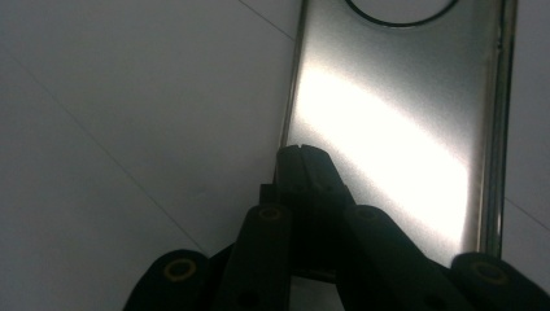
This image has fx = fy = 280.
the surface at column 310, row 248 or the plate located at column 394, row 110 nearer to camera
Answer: the surface at column 310, row 248
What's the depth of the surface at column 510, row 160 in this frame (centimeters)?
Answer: Somewhere near 10.7 cm.
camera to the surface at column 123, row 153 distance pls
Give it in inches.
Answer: 5.0 in or so.
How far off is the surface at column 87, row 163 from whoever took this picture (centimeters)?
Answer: Looks like 12.7 cm.
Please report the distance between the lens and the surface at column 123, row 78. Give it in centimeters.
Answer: The surface at column 123, row 78 sits about 13.2 cm away.
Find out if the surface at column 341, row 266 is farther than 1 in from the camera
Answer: yes
